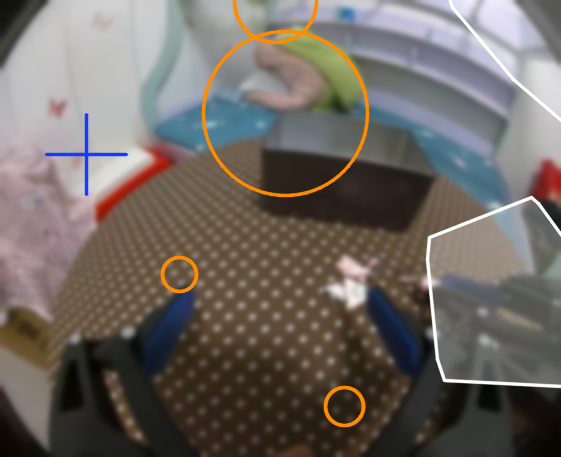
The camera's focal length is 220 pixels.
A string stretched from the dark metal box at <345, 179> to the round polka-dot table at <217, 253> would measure 11.8 cm.
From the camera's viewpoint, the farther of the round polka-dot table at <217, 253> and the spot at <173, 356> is the round polka-dot table at <217, 253>.
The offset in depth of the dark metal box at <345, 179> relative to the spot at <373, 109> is -111.1 cm.
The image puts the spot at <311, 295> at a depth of 14.8 cm.
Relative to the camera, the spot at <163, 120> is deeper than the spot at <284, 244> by 93.8 cm.
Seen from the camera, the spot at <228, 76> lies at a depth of 130.5 cm.
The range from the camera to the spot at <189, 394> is 9.7 cm.
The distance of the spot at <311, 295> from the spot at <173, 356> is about 10.8 cm.
